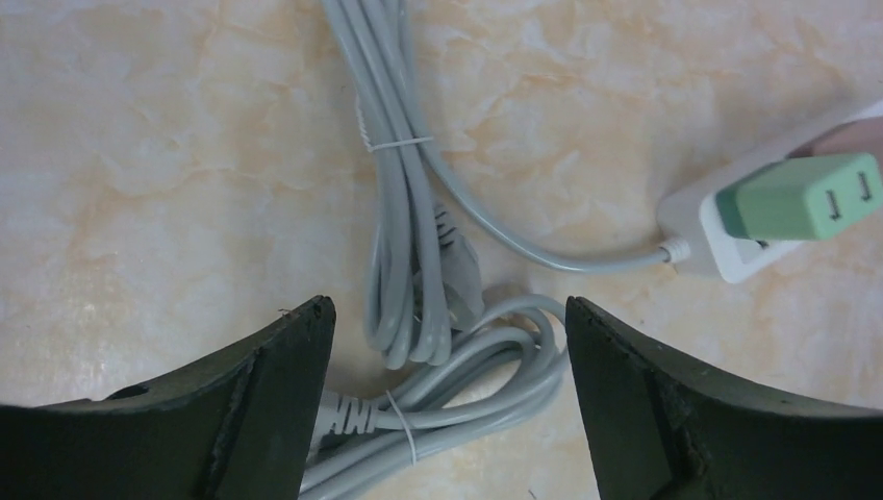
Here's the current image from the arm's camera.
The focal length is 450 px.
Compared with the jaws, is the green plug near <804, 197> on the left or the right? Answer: right
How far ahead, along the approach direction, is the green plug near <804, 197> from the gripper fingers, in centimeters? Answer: Around 4.9 cm forward.
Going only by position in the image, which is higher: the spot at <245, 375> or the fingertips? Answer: In the image, the fingertips appear higher than the spot at <245, 375>.
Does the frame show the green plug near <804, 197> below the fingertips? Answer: No.
